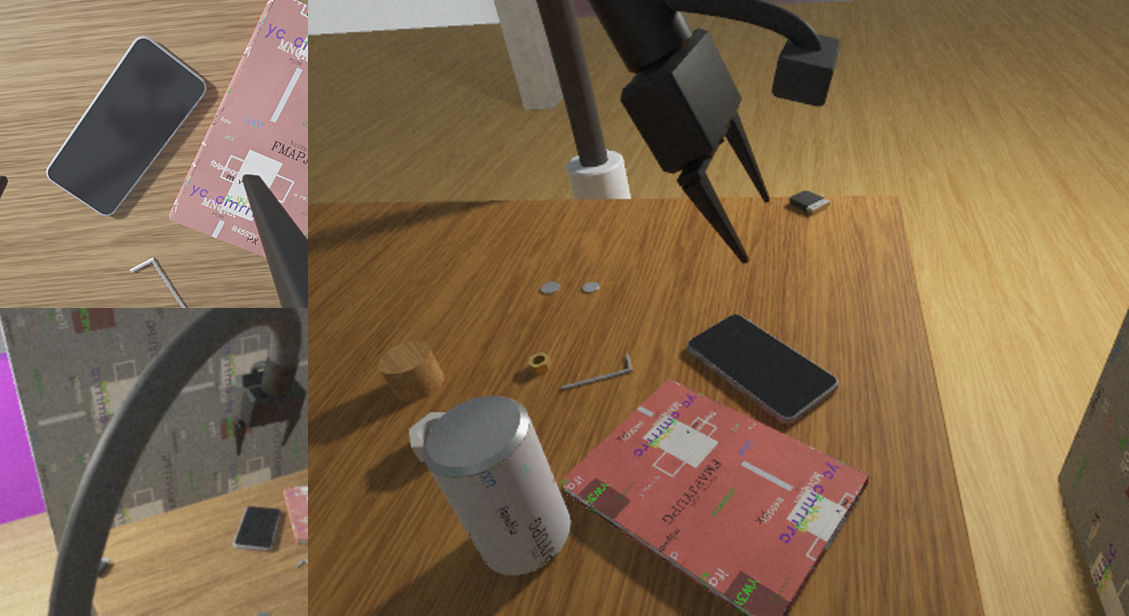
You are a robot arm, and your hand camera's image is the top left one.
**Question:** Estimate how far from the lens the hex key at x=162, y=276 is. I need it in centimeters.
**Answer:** 30.5

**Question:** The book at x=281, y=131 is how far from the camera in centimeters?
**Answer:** 26.3

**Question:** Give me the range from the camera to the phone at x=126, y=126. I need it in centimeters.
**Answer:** 26.7

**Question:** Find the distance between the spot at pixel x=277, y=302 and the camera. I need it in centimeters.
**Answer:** 31.5

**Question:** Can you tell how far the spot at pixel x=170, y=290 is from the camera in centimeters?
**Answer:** 31.2

